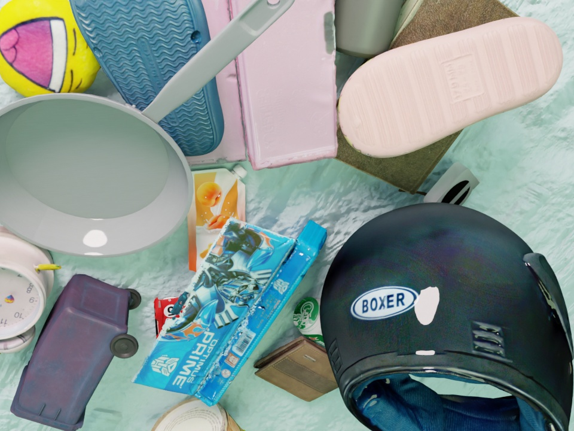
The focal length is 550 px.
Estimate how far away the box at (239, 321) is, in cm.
62.7
